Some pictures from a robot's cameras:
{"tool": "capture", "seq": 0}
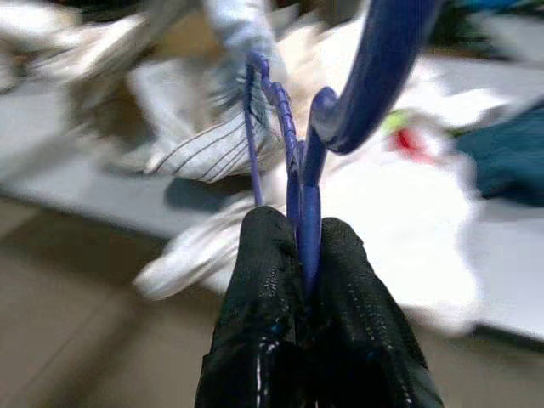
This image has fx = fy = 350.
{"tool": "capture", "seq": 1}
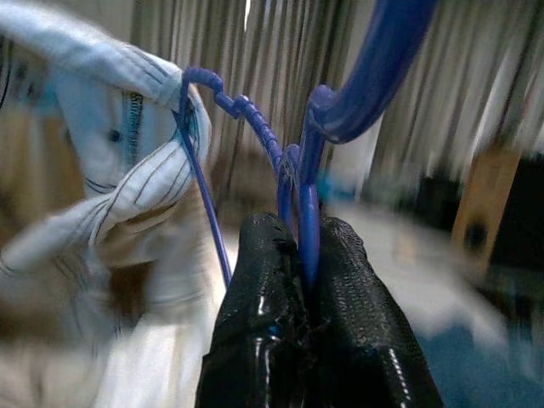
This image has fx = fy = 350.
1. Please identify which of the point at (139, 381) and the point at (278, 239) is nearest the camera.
point at (278, 239)
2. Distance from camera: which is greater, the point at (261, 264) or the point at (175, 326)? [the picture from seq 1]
point at (175, 326)
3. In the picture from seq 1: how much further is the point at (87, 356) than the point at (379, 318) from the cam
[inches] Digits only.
10.6
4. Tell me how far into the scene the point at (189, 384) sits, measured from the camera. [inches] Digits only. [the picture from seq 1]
11.6
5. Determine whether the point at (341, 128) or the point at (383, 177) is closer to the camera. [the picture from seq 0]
point at (341, 128)
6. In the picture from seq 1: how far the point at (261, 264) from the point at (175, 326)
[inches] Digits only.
12.5
